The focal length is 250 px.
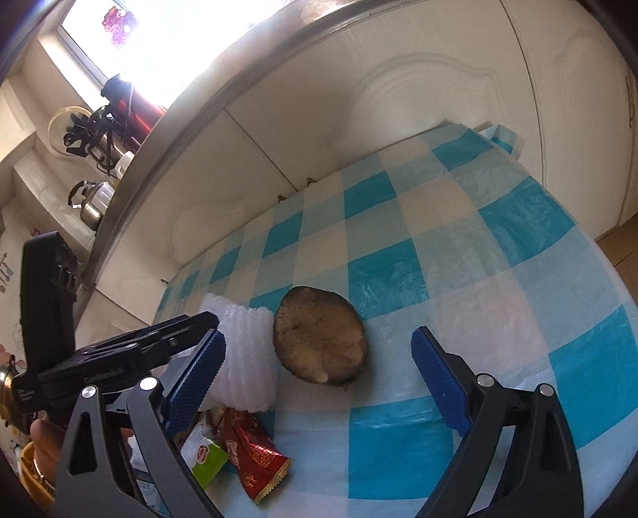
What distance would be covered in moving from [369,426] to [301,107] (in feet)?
1.04

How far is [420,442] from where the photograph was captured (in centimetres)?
8.8

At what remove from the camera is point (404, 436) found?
95 millimetres

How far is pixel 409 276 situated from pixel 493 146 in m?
0.16

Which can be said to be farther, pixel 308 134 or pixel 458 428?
pixel 308 134

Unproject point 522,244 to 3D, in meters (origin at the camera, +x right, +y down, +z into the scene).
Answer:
(0.125, -0.012, 0.114)

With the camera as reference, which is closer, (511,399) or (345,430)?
(511,399)

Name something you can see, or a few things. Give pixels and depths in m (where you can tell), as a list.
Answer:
- brown half shell (319, 338): 0.127 m
- foam net (247, 358)

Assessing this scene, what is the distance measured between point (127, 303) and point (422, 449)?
91.9 cm

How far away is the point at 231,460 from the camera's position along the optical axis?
0.12m

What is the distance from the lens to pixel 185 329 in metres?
0.14

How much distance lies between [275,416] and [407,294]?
121mm

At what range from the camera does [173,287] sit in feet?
1.45

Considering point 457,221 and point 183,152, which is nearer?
point 457,221

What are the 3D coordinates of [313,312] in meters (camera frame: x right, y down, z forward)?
(-0.004, 0.027, 0.137)

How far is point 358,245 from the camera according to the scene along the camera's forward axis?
0.668ft

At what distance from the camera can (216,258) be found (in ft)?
1.22

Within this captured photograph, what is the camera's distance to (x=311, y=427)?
125 millimetres
